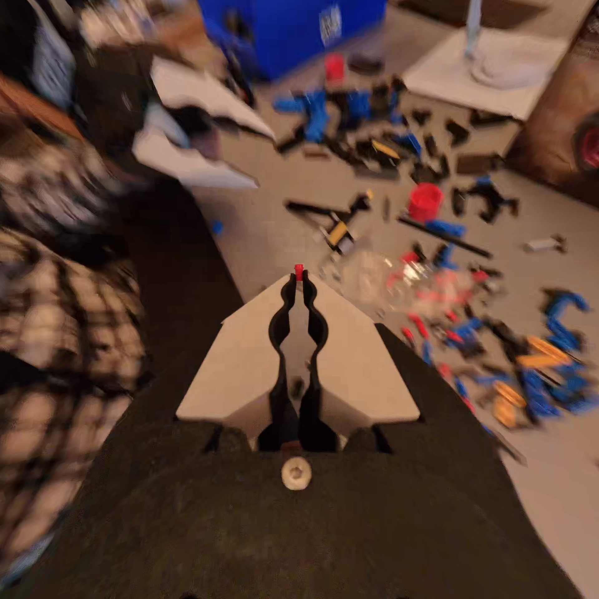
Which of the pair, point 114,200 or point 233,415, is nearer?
point 233,415

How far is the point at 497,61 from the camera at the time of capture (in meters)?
0.336

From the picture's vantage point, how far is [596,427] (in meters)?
0.168

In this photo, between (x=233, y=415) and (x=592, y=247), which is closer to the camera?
(x=233, y=415)

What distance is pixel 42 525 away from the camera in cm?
22.0

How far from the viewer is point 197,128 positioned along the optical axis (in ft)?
0.828

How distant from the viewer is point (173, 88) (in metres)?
0.203

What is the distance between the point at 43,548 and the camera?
0.236 metres

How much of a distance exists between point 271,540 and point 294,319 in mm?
207

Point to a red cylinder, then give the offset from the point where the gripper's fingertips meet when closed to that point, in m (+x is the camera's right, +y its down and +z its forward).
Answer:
(424,201), offset (0.130, -0.088, 0.110)

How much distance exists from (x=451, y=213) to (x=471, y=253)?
53 millimetres

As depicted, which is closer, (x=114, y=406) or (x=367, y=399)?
(x=367, y=399)

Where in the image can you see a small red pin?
(299,271)

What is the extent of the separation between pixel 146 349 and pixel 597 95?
48.6cm

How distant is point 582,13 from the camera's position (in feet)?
1.195

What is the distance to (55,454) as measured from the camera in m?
0.222

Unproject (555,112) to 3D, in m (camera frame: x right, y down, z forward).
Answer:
(0.219, -0.160, 0.215)

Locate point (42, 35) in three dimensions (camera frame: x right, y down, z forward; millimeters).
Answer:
(-169, -174, 165)

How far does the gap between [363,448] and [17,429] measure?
287 millimetres
